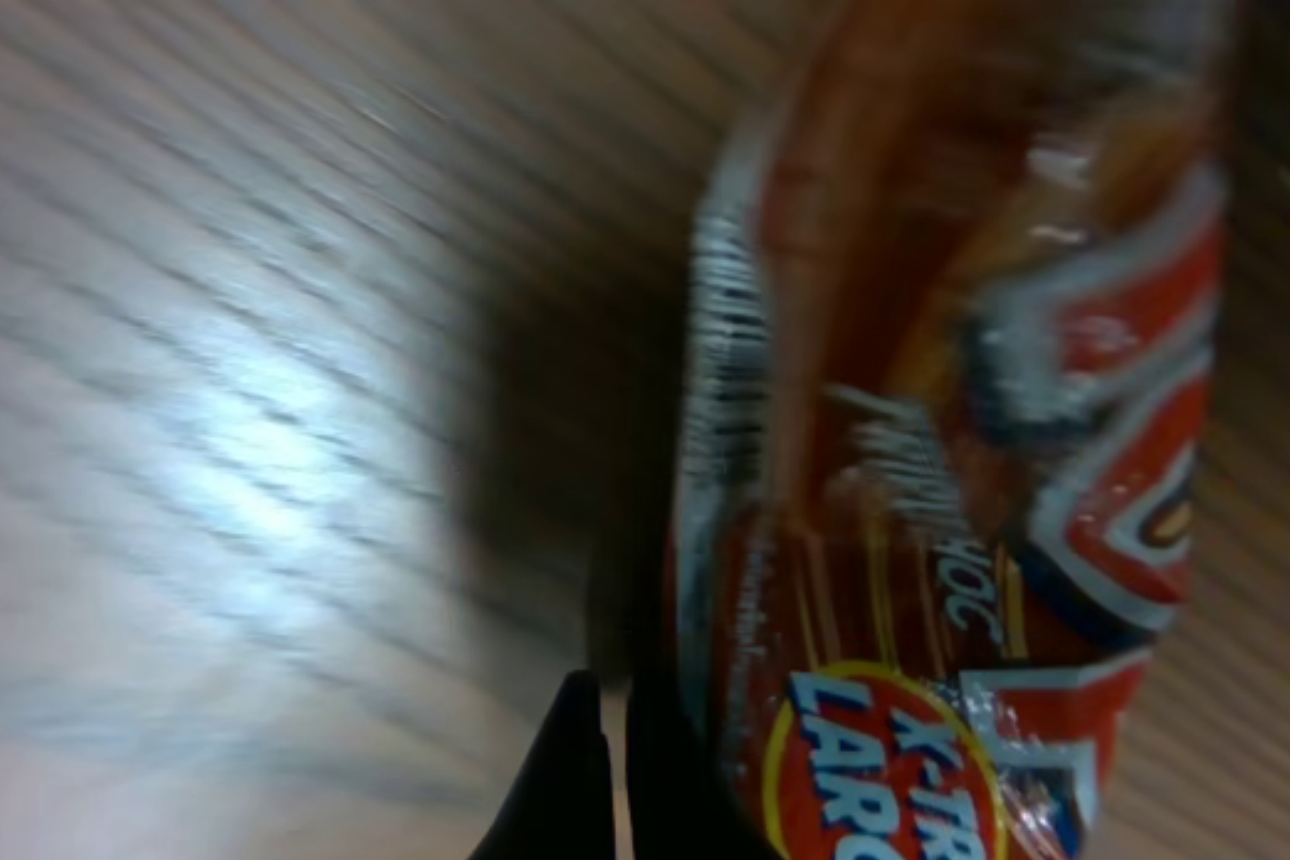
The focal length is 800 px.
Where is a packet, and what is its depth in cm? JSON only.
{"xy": [962, 223], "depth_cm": 7.2}
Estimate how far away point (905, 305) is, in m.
0.074
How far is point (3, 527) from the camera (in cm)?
9.2
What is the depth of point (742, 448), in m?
0.080
